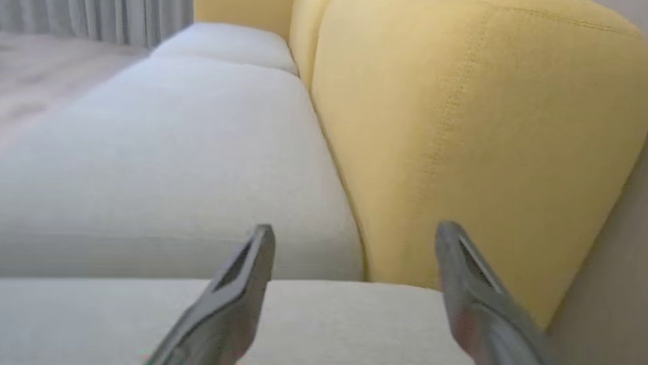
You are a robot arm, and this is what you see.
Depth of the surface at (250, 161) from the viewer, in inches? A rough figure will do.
Close to 26 in.
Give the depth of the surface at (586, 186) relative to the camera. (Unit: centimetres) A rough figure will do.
Close to 48 cm.
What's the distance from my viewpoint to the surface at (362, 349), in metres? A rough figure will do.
The surface at (362, 349) sits about 0.33 m away.
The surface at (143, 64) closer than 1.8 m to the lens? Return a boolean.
True
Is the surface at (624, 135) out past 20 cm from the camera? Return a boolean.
True
